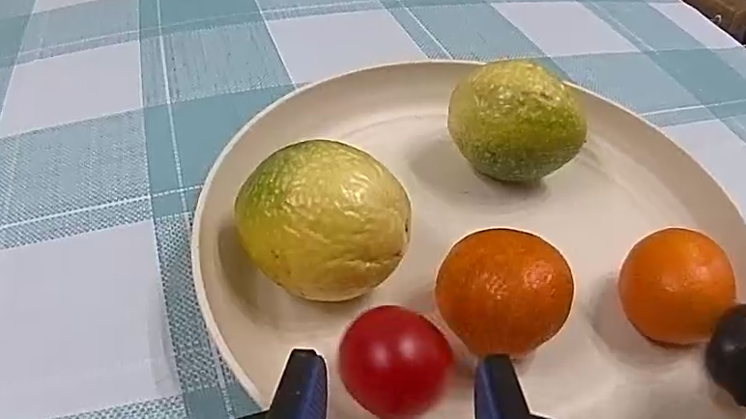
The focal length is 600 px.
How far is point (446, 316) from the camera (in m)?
0.161
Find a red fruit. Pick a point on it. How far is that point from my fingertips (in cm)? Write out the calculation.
Where the fingertips would meet: at (400, 370), depth ~ 13.1 cm
Red fruit: at (392, 357), depth ~ 13.7 cm
Ahead = object depth - fingertip depth = 13.7 - 13.1 = 0.6 cm
Right of the fingertips ~ -0.2 cm
Down from the fingertips ~ -0.1 cm
Distance = sqrt(ahead**2 + right**2 + down**2) = sqrt(0.6**2 + (-0.2)**2 + (-0.1)**2) = 0.6 cm
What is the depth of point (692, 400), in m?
0.168
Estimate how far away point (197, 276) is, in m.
0.157
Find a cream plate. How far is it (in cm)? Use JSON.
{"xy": [645, 409], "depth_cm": 16.7}
